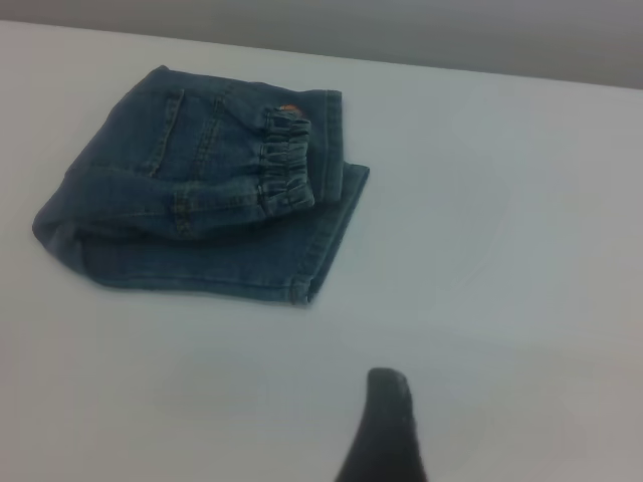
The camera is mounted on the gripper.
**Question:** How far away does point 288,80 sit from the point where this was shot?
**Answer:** 73.6 cm.

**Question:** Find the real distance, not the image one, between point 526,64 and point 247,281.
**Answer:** 48.3 cm.

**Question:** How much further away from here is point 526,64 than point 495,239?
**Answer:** 20.8 cm.

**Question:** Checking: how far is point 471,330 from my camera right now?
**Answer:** 50.2 cm.

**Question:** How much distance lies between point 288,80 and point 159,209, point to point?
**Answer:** 28.7 cm.

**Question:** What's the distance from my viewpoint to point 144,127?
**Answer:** 61.2 cm.

